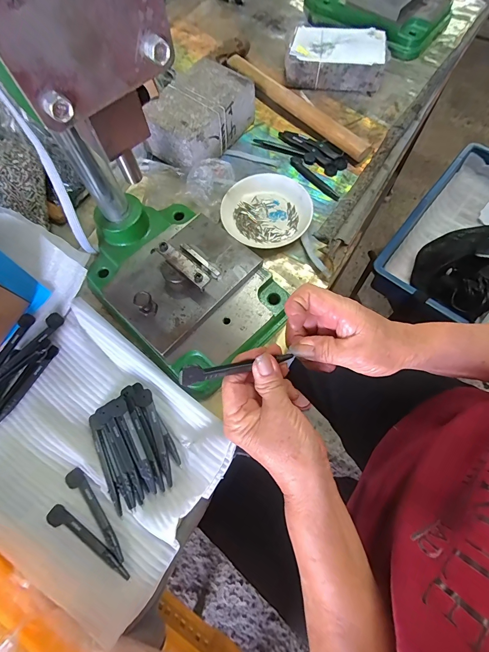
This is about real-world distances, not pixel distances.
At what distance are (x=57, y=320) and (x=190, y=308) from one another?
6.72 inches

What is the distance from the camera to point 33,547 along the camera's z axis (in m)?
0.293

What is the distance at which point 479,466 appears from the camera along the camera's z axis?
23.2 cm

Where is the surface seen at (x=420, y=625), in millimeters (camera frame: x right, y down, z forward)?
(105, 179, 189)

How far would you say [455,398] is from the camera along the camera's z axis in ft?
1.088

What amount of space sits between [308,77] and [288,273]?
350mm

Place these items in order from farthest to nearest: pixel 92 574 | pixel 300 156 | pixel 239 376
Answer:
pixel 300 156 > pixel 92 574 > pixel 239 376

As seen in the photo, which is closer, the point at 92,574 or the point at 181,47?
the point at 92,574

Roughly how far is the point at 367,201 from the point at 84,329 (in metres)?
0.409

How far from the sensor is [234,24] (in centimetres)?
60.1

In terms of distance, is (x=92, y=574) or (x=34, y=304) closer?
(x=92, y=574)

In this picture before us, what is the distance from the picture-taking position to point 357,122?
489 millimetres

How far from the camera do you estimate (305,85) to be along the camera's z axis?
0.517 meters

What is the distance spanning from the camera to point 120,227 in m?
0.368

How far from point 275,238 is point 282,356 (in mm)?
202

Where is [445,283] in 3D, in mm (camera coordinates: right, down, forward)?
(344, -73, 542)

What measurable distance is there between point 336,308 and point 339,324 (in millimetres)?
14

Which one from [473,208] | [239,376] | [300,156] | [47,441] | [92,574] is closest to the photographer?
[239,376]

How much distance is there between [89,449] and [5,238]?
27.3 cm

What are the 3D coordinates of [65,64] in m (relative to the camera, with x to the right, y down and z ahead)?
(-0.076, -0.110, 0.134)

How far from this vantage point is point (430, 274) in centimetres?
56.6

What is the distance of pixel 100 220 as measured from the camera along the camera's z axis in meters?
0.366

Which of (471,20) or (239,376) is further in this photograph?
(471,20)
